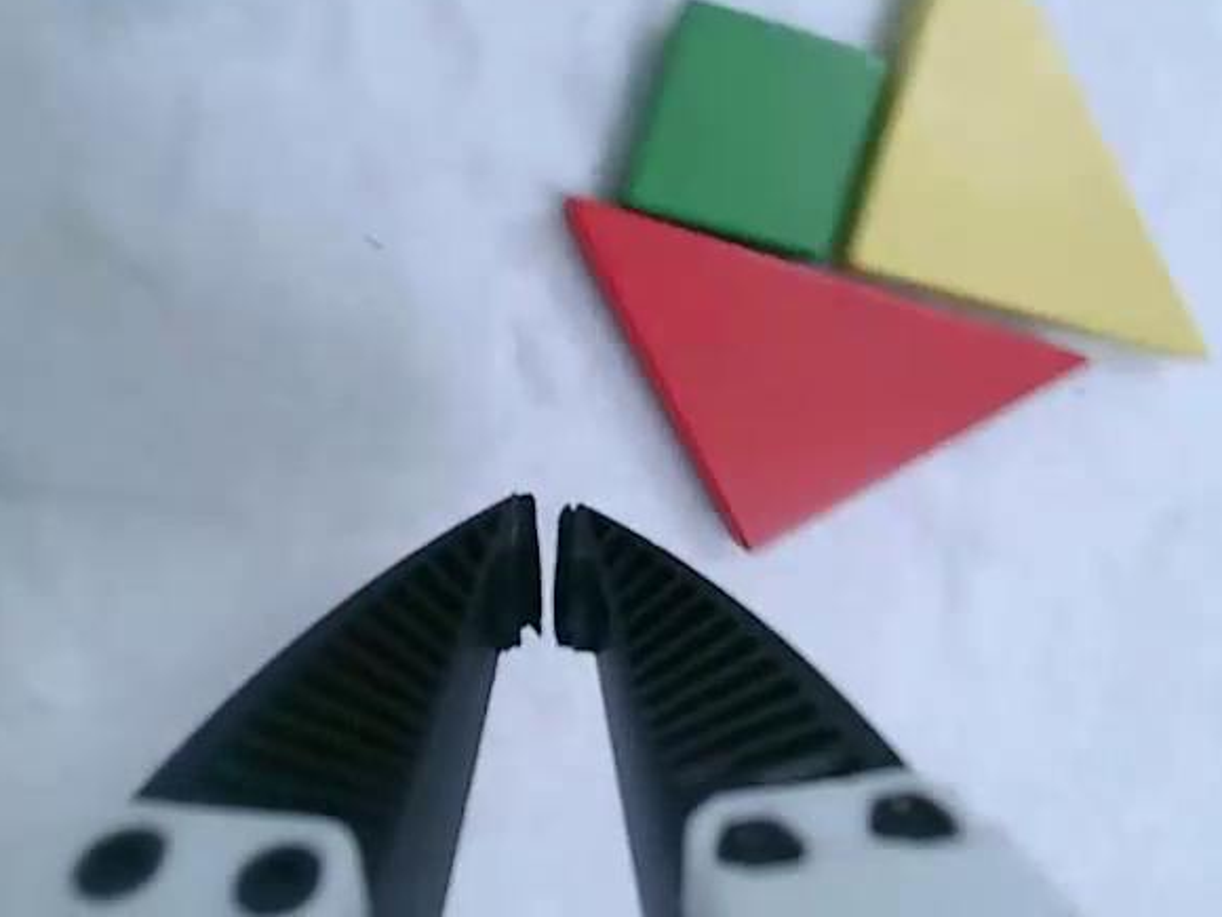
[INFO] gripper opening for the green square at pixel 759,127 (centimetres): 3.9
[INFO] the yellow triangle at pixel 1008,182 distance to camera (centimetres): 16.3
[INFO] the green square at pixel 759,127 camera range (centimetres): 16.2
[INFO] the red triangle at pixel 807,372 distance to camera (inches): 6.2
